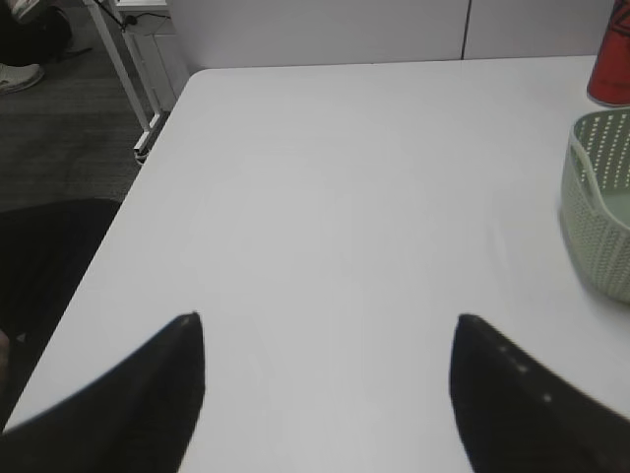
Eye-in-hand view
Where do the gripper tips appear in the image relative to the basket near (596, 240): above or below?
below
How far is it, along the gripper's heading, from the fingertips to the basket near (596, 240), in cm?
24.7
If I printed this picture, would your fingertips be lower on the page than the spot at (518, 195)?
yes
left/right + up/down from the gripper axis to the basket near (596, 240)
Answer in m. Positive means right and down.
[0.213, 0.077]
